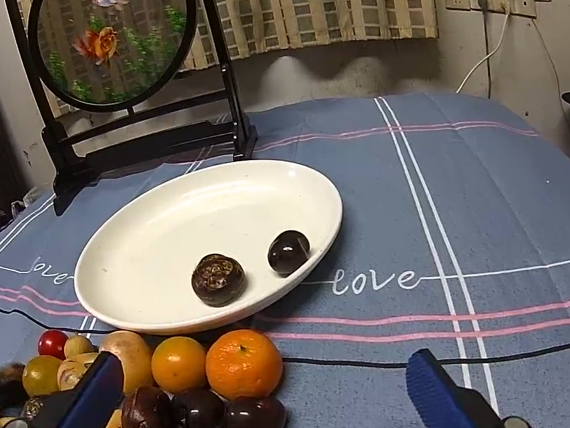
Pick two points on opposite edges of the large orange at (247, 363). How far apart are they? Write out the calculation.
Actual span ≈ 4.4 cm
Edges: (205, 367), (282, 360)
Apparent span = √((282 − 205)² + (367 − 360)²) = 77 px
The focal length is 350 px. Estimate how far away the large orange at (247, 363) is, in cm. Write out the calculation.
Depth = focal length × actual span / apparent span = 350 × 4.4 / 77 = 20.0 cm
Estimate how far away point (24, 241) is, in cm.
46.1
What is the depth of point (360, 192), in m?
0.342
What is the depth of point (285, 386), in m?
0.201
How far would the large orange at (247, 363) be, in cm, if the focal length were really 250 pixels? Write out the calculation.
Depth = focal length × actual span / apparent span = 250 × 4.4 / 77 = 14.3 cm
